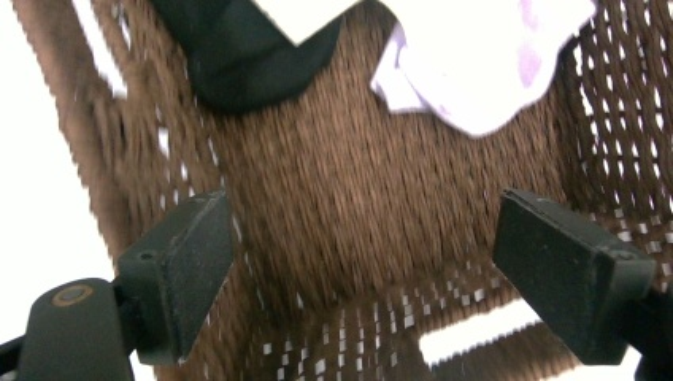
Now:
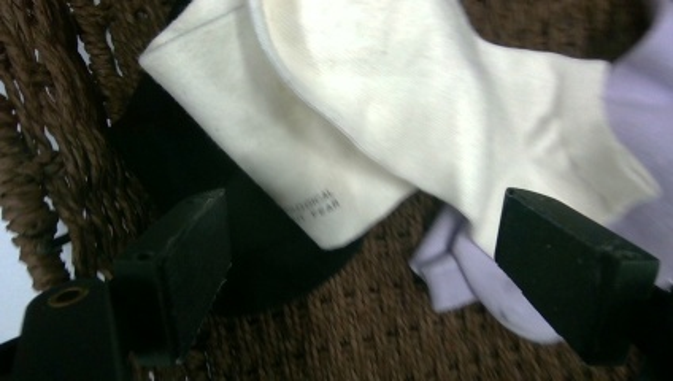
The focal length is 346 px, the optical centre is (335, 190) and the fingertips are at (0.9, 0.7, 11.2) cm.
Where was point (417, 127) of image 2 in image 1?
out of view
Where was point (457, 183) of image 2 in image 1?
out of view
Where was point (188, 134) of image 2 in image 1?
out of view
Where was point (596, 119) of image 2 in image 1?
out of view
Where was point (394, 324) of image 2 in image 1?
[366, 142]
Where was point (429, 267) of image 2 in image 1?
[385, 86]
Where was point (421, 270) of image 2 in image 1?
[380, 90]
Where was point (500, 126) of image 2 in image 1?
out of view
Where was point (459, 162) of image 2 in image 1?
out of view
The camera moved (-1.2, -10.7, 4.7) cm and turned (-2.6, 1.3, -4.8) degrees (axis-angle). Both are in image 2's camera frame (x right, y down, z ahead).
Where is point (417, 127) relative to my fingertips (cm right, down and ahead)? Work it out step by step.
Same point in image 1: out of view, so can't triangulate
Estimated depth ≈ 12.2 cm
Right of the camera = (x - centre x) · depth / focal length = (417 - 335) · 12.2 / 346 = 2.9 cm
Down from the camera = (y - centre y) · depth / focal length = (127 - 190) · 12.2 / 346 = -2.2 cm
From the fingertips = (right, down, depth) - fingertips = (2.9, -2.2, 12.2) - (0.9, 0.7, 11.2) = (2.0, -2.9, 1.0) cm
Between the fingers? no
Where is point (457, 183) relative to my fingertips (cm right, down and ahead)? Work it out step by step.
Same point in image 1: out of view, so can't triangulate
Estimated depth ≈ 12.8 cm
Right of the camera = (x - centre x) · depth / focal length = (457 - 335) · 12.8 / 346 = 4.5 cm
Down from the camera = (y - centre y) · depth / focal length = (183 - 190) · 12.8 / 346 = -0.3 cm
From the fingertips = (right, down, depth) - fingertips = (4.5, -0.3, 12.8) - (0.9, 0.7, 11.2) = (3.6, -1.0, 1.6) cm
Between the fingers? no
